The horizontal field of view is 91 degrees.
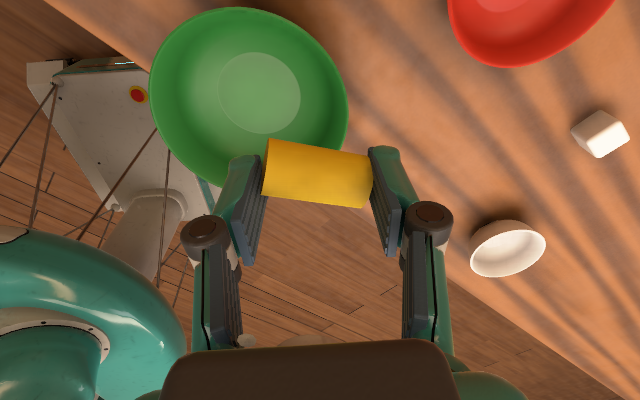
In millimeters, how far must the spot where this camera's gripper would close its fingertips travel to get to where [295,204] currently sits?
1242

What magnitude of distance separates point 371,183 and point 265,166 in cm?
4.4

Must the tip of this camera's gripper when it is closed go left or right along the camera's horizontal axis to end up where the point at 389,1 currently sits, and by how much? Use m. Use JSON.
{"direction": "right", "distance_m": 0.055}

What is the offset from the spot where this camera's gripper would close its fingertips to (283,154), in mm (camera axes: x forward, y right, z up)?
(-14, -12, 13)

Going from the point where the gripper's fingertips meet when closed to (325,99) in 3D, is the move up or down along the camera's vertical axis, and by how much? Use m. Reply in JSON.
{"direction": "up", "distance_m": 0.082}

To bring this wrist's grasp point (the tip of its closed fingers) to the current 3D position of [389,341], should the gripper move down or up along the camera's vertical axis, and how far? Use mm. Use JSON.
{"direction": "down", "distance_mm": 20}

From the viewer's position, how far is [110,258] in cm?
49.0

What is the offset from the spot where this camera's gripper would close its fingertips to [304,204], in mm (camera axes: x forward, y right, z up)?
(1239, -66, -24)

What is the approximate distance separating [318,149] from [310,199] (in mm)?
21

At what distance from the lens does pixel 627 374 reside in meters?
0.712

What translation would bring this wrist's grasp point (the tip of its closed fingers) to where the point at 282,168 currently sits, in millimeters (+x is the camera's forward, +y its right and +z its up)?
(-15, -13, 8)

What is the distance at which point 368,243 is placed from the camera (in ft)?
5.062

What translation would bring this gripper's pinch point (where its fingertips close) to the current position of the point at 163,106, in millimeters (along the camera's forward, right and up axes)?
(108, -120, 68)

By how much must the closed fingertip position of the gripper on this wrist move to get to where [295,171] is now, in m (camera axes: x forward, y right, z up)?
(-0.014, -0.008, 0.007)

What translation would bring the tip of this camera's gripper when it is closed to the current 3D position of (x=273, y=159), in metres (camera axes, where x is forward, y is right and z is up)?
(-0.016, -0.016, 0.011)

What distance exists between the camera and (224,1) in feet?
0.788

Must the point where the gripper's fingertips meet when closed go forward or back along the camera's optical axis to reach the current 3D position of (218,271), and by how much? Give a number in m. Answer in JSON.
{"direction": "back", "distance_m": 0.047}

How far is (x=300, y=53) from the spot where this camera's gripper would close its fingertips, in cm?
16.0

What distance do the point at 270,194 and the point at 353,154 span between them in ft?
0.129

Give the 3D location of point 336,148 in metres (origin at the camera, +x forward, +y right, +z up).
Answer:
(0.262, 0.014, 0.043)
